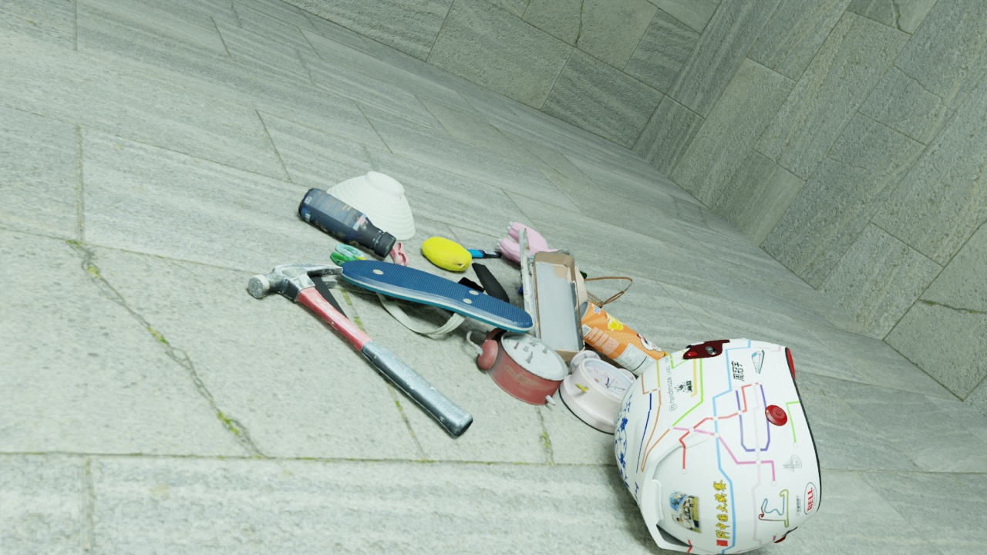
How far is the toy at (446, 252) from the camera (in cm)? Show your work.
Edge pixels: (422, 244), (470, 264)
Real size across the view ≈ 9.4 cm
Size in pixels = sqrt((470 - 422)^2 + (264 - 244)^2) = 52 px
Focal length ≈ 710 px
Depth = focal length * real size / size in pixels = 710 * 9.4 / 52 = 128.3 cm
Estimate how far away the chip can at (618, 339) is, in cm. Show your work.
Edge pixels: (583, 304), (662, 357)
Real size across the view ≈ 16.6 cm
Size in pixels = sqrt((662 - 583)^2 + (357 - 304)^2) = 95 px
Depth = focal length * real size / size in pixels = 710 * 16.6 / 95 = 124.1 cm
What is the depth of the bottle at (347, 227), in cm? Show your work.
Edge pixels: (301, 199), (392, 248)
Real size across the view ≈ 16.7 cm
Size in pixels = sqrt((392 - 301)^2 + (248 - 199)^2) = 103 px
Depth = focal length * real size / size in pixels = 710 * 16.7 / 103 = 115.1 cm
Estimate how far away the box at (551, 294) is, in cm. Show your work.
Edge pixels: (520, 229), (569, 360)
Real size across the view ≈ 23.1 cm
Size in pixels = sqrt((569 - 520)^2 + (360 - 229)^2) = 140 px
Depth = focal length * real size / size in pixels = 710 * 23.1 / 140 = 117.2 cm
